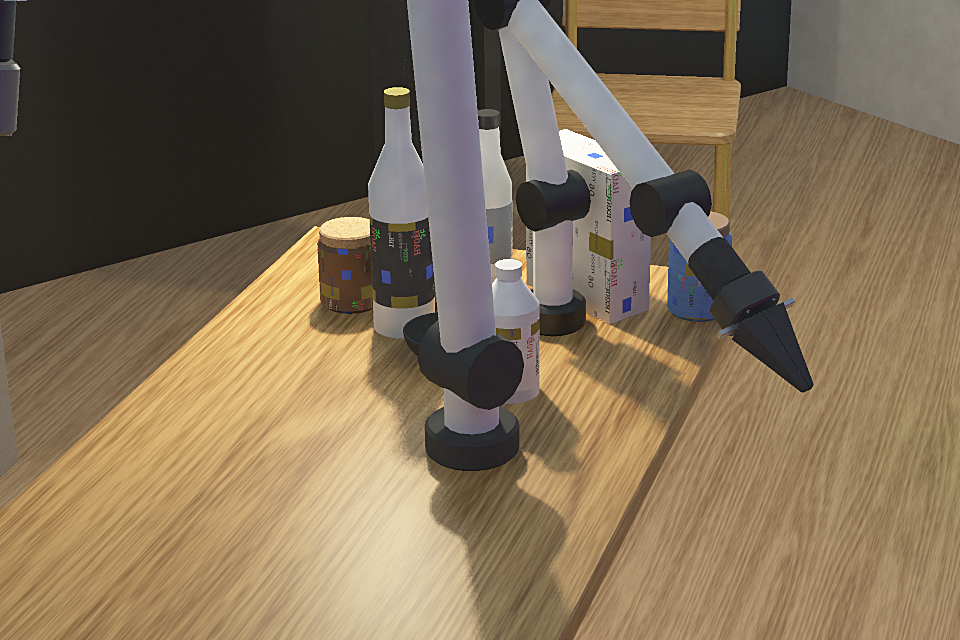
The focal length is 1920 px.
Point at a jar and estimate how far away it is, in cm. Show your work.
Location: (345, 265)
Endpoints: (342, 217), (346, 313)
Size in the image = sqrt((346 - 342)**2 + (313 - 217)**2) = 96 px
Actual size ~ 12.0 cm
Distance from the camera = focal length * actual size / size in the image = 1920 * 12.0 / 96 = 240.0 cm
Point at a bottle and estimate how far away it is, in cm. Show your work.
Location: (399, 225)
Endpoints: (395, 87), (404, 325)
Size in the image = sqrt((404 - 395)**2 + (325 - 87)**2) = 238 px
Actual size ~ 29.1 cm
Distance from the camera = focal length * actual size / size in the image = 1920 * 29.1 / 238 = 234.8 cm
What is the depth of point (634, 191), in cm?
210.8
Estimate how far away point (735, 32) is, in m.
4.55
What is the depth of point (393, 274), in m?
2.30
